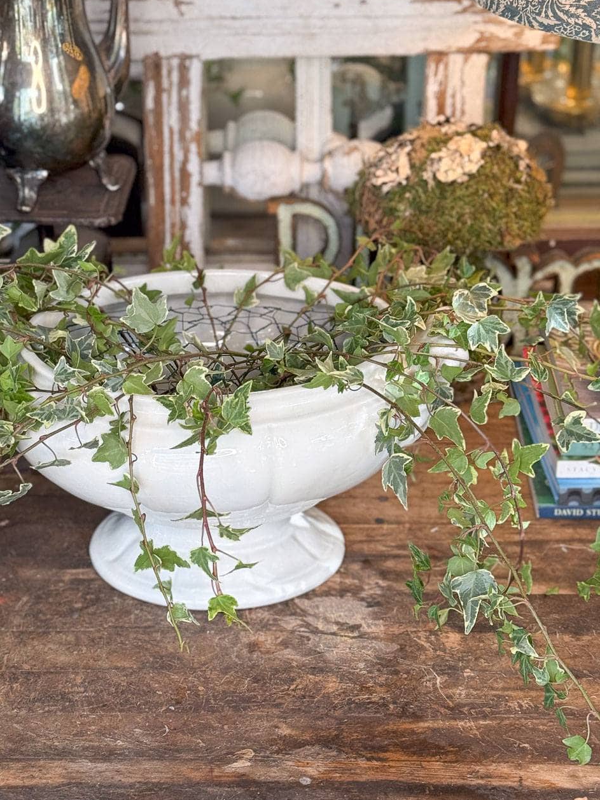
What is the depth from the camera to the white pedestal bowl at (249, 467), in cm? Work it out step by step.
Edge pixels: (21, 444), (376, 444)
Real size parallel to the image plane ≈ 25.2 cm
Size in the image = 376 - 21 = 355 px
Focal length ≈ 1210 px
Distance from the camera = focal length · real size / size in the image = 1210 · 25.2 / 355 = 85.9 cm
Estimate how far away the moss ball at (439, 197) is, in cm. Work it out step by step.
Edge pixels: (351, 196), (552, 196)
Real size parallel to the image plane ≈ 19.5 cm
Size in the image = 552 - 351 = 201 px
Distance from the camera = focal length · real size / size in the image = 1210 · 19.5 / 201 = 117.4 cm
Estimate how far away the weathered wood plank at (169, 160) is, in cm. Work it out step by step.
Edge pixels: (155, 53), (157, 266)
Real size parallel to the image plane ≈ 24.6 cm
Size in the image = √((157 - 155)² + (266 - 53)²) = 213 px
Distance from the camera = focal length · real size / size in the image = 1210 · 24.6 / 213 = 139.7 cm
